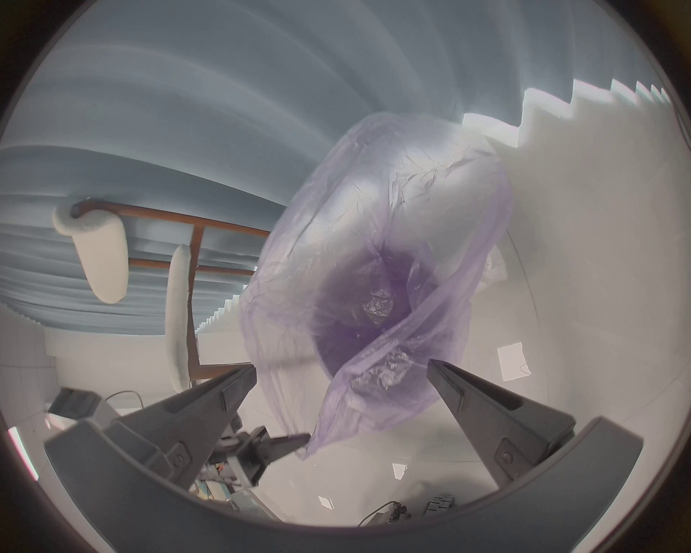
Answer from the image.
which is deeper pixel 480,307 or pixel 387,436 Pixel 387,436 is deeper.
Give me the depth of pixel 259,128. Estimated at 299 millimeters.
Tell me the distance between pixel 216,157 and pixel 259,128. The distance is about 107 millimeters.
